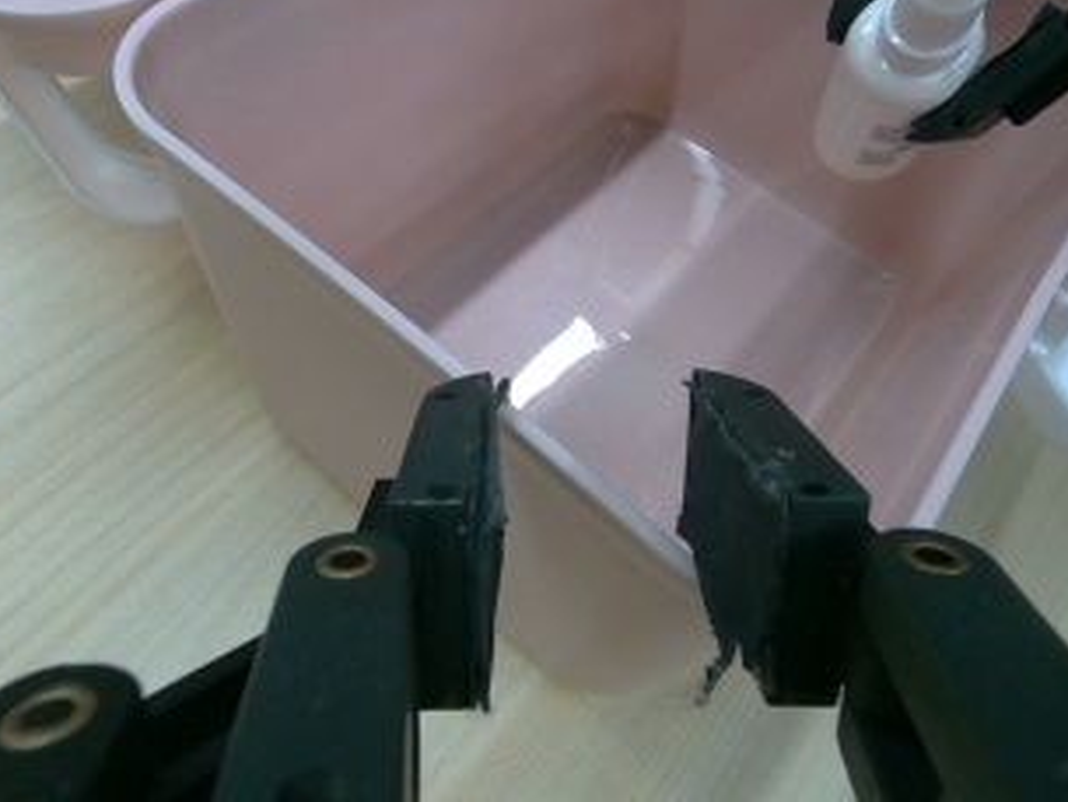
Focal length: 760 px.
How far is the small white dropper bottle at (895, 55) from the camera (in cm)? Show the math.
Actual span ≈ 2.8 cm
Edges: (852, 24), (949, 94)
Span in pixels = √((949 - 852)² + (94 - 24)²) = 120 px
Depth = focal length · actual span / span in pixels = 760 · 2.8 / 120 = 17.7 cm
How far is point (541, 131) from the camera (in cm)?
28.1
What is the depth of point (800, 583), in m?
0.072
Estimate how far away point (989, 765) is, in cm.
4.8
